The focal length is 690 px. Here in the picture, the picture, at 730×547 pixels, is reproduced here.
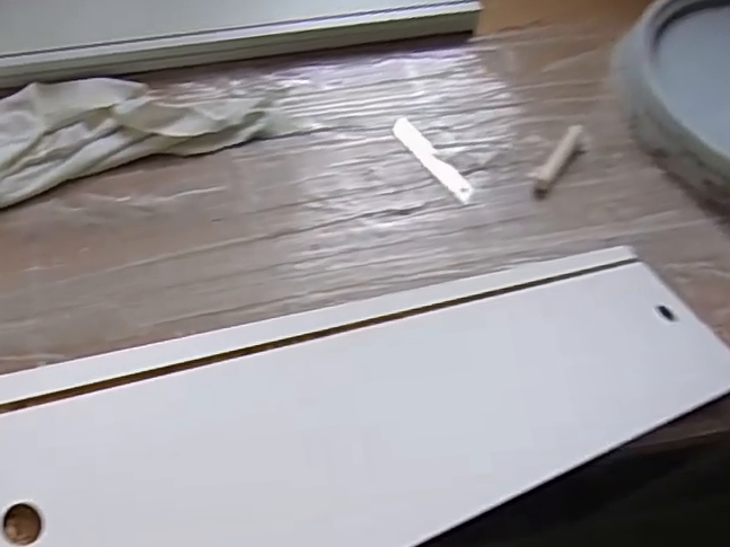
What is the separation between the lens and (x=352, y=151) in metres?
0.624

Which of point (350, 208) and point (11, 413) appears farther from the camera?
point (350, 208)

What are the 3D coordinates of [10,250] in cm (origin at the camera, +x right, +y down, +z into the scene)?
(-28.3, -1.7, 50.3)

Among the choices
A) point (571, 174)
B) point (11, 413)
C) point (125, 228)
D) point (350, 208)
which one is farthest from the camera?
point (571, 174)

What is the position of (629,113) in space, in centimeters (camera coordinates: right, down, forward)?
(23.0, -15.1, 71.0)

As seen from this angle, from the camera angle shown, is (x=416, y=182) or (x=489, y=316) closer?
(x=489, y=316)

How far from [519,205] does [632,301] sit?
119 millimetres

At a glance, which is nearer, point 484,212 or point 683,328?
point 683,328

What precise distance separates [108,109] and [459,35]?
376mm

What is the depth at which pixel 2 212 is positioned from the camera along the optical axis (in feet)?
1.707

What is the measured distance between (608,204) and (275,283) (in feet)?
0.978

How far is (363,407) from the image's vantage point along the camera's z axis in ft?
1.398

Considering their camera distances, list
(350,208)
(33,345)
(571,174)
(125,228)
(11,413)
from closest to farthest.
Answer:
(11,413), (33,345), (125,228), (350,208), (571,174)

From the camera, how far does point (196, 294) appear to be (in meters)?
0.509

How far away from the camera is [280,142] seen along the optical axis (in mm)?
607

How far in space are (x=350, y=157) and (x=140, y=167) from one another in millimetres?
186

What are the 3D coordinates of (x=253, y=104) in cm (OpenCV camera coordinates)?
(-10.4, -15.6, 62.1)

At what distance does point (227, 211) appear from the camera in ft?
1.842

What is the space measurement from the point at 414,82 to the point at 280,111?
0.472ft

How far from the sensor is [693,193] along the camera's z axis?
0.670m

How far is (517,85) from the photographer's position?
2.322 ft

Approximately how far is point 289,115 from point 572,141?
0.249m

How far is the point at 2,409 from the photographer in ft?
0.819
